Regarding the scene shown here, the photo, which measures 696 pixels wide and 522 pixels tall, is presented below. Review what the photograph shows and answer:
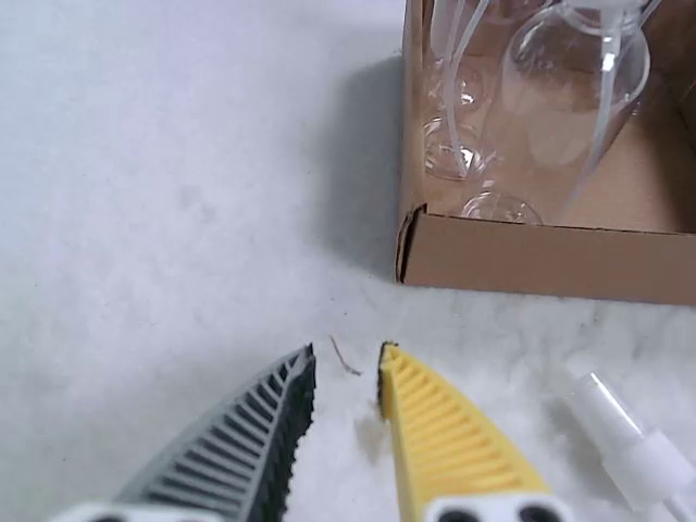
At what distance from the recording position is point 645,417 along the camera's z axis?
0.180 metres

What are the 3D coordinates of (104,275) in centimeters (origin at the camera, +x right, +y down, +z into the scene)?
(-10.3, 0.6, 20.6)

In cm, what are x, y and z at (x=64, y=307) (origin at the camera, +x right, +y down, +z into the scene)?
(-11.5, 1.8, 19.9)

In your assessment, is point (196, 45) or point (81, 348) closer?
point (81, 348)

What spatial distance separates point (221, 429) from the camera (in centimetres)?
9.6

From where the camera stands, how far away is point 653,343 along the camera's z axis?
0.191 metres

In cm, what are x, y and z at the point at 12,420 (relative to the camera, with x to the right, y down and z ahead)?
(-12.2, 5.7, 17.7)

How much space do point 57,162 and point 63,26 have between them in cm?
11.0

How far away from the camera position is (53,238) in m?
0.216

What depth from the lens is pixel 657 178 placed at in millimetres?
243

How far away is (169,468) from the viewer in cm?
8.5

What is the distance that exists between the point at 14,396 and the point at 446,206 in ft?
0.631

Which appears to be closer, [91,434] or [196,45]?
[91,434]

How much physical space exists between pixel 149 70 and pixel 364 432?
0.731 ft

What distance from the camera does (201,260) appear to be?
0.210 metres

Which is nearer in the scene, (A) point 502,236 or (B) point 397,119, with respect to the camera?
(A) point 502,236

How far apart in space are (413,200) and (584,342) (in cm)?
9.1

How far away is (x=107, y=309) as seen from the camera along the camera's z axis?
7.83 inches

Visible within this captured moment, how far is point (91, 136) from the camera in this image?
24.6 centimetres

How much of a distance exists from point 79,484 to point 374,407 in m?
0.104

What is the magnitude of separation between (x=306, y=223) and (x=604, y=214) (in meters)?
0.140
